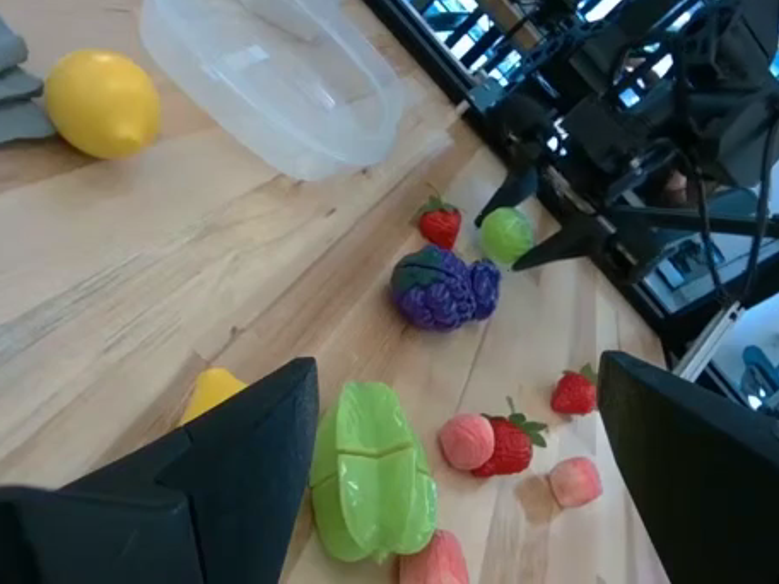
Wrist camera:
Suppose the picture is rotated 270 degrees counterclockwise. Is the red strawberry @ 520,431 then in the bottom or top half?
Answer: bottom
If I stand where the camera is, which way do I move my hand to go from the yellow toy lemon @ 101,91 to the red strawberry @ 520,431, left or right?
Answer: right
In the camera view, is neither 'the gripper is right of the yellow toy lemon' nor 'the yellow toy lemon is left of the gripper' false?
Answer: yes
